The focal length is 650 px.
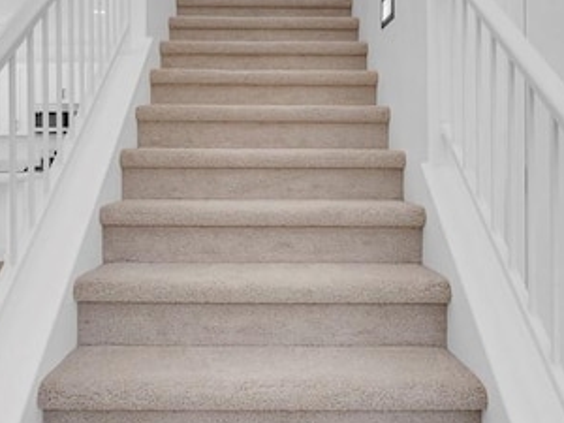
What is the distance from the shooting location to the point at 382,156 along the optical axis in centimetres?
237

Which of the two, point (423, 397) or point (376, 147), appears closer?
point (423, 397)

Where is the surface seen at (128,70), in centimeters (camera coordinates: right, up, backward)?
(-62, 57, -259)

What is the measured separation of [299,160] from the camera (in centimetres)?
235

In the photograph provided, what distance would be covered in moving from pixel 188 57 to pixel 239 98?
1.53 ft

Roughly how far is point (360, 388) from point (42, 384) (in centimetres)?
73

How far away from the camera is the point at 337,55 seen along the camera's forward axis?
3.21m

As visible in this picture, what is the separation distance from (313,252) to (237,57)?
1453 mm

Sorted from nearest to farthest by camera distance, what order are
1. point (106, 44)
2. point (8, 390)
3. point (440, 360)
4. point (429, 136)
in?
point (8, 390) → point (440, 360) → point (429, 136) → point (106, 44)

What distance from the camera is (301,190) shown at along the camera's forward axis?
7.83ft

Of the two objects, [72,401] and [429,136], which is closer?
[72,401]

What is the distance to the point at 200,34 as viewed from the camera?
345 centimetres

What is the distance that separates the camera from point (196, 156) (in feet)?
7.68

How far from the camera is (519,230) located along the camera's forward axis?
212 centimetres

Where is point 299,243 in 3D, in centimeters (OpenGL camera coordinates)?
(6, -10, -211)

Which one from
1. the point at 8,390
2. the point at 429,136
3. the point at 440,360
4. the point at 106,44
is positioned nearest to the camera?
the point at 8,390

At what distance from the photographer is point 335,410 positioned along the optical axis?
158cm

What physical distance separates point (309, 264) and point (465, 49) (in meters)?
0.80

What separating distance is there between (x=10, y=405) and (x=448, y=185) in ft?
4.30

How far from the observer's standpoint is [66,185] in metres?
1.99

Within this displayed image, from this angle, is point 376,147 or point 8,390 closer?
point 8,390

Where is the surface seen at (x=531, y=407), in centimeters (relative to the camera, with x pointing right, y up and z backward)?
(53, -41, -143)

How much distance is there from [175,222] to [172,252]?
3.9 inches
